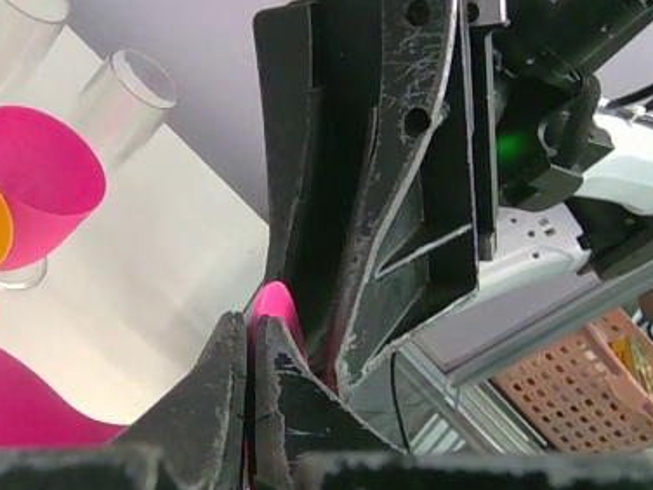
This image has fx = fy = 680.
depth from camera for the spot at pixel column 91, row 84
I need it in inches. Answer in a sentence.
The distance from the camera to the spot at pixel column 91, row 84 is 16.9 inches.
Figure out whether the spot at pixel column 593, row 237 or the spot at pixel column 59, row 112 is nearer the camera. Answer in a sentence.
In this photo, of the spot at pixel column 59, row 112 and the spot at pixel column 593, row 237, the one closer to the camera is the spot at pixel column 593, row 237.
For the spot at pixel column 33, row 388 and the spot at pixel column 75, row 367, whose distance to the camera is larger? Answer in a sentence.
Comparing how far the spot at pixel column 33, row 388 and the spot at pixel column 75, row 367 are from the camera, the farther is the spot at pixel column 75, row 367.
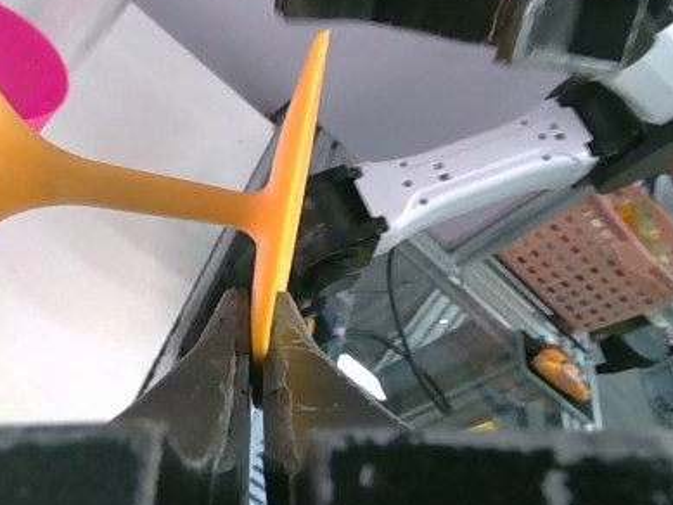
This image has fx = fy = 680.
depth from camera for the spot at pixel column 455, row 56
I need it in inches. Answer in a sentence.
The distance from the camera to the spot at pixel column 455, row 56 is 29.8 inches.
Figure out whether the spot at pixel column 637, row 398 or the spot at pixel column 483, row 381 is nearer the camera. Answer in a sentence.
In this photo, of the spot at pixel column 483, row 381 and the spot at pixel column 637, row 398, the one closer to the camera is the spot at pixel column 483, row 381.
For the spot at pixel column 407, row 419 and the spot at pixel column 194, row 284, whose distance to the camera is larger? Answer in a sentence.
Comparing how far the spot at pixel column 407, row 419 and the spot at pixel column 194, row 284 are from the camera, the farther is the spot at pixel column 407, row 419.
